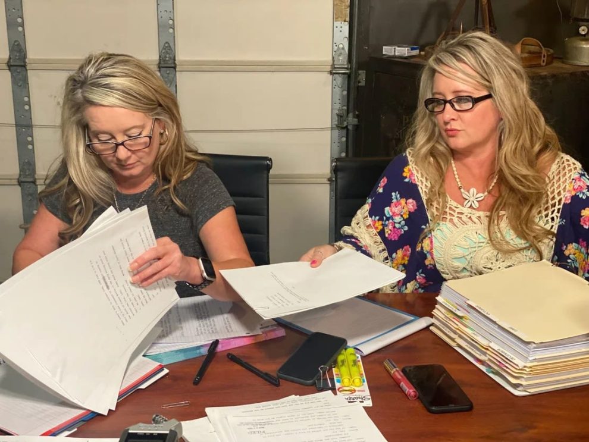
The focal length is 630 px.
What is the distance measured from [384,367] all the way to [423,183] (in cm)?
79

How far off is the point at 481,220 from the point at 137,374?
105cm

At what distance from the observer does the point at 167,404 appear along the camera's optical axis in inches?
42.9

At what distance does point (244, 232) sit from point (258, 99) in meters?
1.37

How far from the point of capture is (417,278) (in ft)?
6.13

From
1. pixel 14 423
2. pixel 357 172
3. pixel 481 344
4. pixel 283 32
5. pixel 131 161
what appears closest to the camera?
pixel 14 423

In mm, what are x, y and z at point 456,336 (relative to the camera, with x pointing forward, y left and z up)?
(1290, -331, -237)

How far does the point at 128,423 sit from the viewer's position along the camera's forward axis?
3.40 ft

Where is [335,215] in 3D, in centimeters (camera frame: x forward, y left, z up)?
(206, -14, 2)

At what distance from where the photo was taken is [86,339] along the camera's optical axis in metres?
1.08

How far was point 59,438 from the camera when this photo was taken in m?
0.99

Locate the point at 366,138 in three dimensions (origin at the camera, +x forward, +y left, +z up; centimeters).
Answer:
(337, -39, 44)

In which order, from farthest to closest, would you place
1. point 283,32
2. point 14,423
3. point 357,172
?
point 283,32, point 357,172, point 14,423

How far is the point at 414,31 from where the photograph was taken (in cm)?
335

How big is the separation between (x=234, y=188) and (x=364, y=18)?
1.70 m

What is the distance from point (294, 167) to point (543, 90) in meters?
1.31

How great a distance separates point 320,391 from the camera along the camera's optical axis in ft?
3.70

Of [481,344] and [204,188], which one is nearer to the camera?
[481,344]

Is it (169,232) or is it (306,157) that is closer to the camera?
(169,232)

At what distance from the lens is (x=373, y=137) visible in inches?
130

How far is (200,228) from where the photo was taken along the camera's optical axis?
5.68ft

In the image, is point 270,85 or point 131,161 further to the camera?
point 270,85

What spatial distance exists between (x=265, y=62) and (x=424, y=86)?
153cm
